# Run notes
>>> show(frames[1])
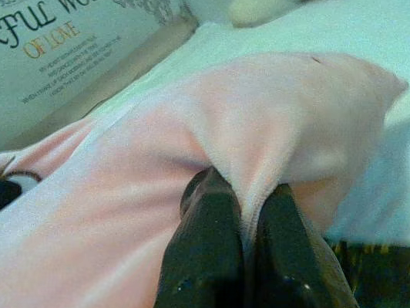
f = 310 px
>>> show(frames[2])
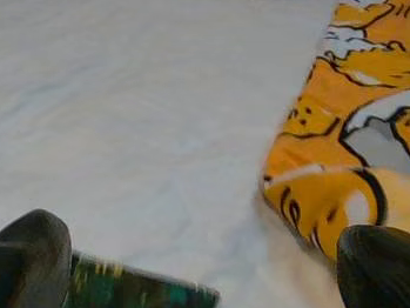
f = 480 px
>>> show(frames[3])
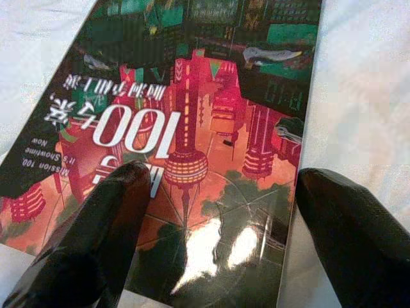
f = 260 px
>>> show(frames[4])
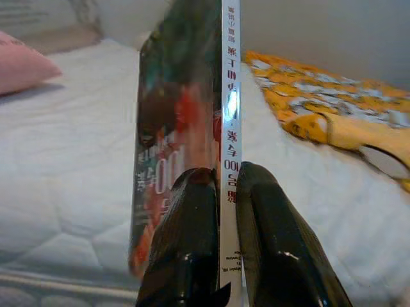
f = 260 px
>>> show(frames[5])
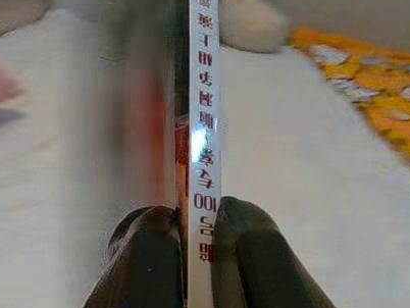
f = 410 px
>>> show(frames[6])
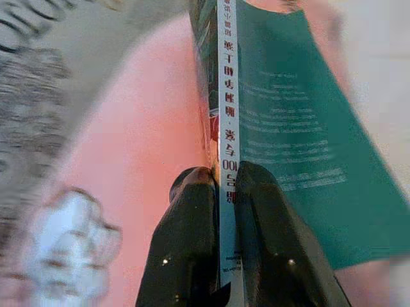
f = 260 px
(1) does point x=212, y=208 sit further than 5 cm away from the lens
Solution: yes
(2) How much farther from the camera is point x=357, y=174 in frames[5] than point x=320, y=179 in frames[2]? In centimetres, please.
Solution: 22.5 cm
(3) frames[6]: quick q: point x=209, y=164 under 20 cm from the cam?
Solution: yes
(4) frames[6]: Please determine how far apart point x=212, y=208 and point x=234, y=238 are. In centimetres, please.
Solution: 2.0 cm
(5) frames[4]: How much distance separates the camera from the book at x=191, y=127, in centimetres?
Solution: 14.1 cm
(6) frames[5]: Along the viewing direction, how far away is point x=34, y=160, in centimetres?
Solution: 44.3 cm
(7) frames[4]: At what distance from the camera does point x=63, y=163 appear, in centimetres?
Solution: 38.2 cm
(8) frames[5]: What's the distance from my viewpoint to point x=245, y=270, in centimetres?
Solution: 7.0 cm
